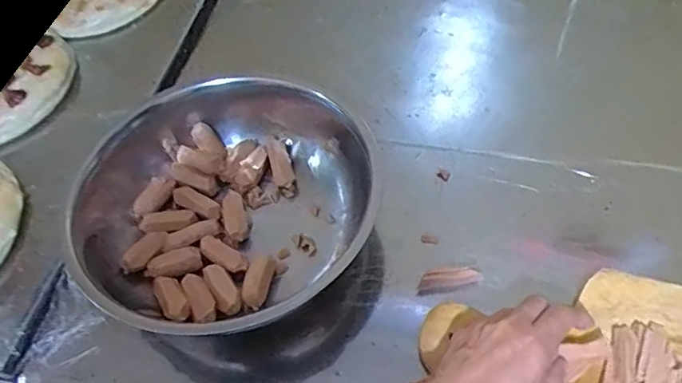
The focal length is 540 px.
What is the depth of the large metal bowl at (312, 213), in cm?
49.3
